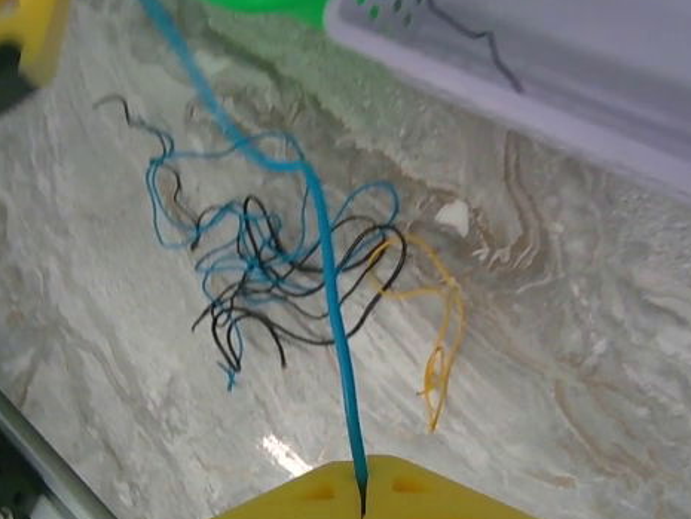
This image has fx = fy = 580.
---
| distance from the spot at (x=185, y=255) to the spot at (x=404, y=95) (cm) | 18.7 |
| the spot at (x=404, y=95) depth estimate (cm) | 35.9 |
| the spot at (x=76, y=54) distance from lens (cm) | 49.8 |
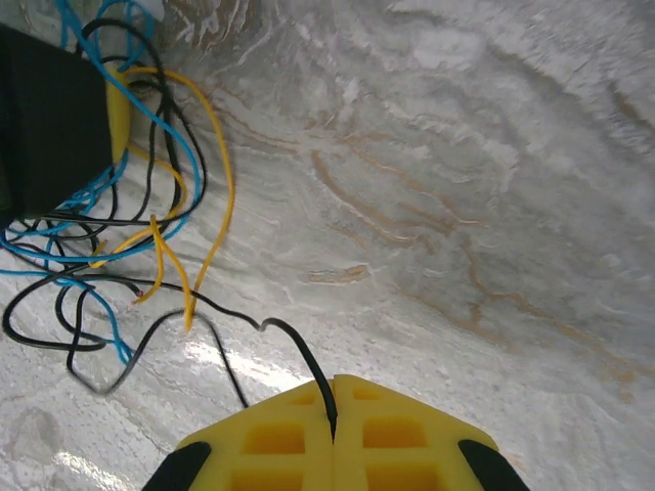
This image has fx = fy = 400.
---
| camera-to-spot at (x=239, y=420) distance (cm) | 7.1 |
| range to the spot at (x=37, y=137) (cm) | 12.0 |
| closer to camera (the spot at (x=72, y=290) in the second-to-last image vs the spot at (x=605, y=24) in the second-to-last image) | spot at (x=605, y=24) in the second-to-last image |
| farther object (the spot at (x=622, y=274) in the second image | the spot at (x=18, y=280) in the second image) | spot at (x=18, y=280) in the second image |
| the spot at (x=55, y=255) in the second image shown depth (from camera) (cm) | 19.4 |
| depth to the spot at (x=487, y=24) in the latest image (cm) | 14.0 |
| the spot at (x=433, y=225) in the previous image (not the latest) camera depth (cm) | 33.8 |
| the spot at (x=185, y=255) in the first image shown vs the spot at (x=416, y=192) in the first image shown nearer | spot at (x=416, y=192) in the first image shown |
